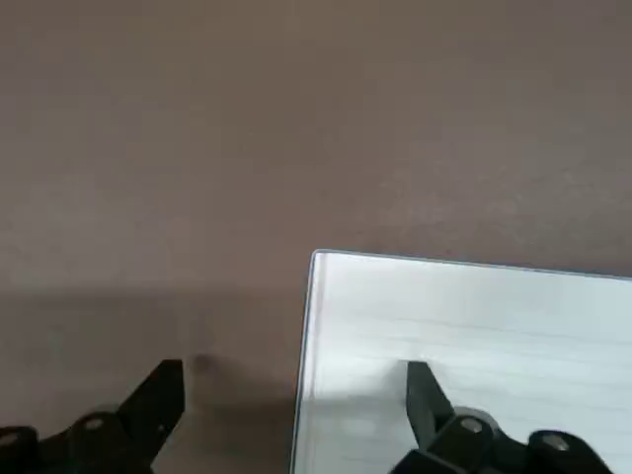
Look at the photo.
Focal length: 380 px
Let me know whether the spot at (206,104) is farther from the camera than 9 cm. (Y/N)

Y

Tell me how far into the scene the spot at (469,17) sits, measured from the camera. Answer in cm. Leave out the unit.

16.6

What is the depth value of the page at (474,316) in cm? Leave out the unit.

14.8

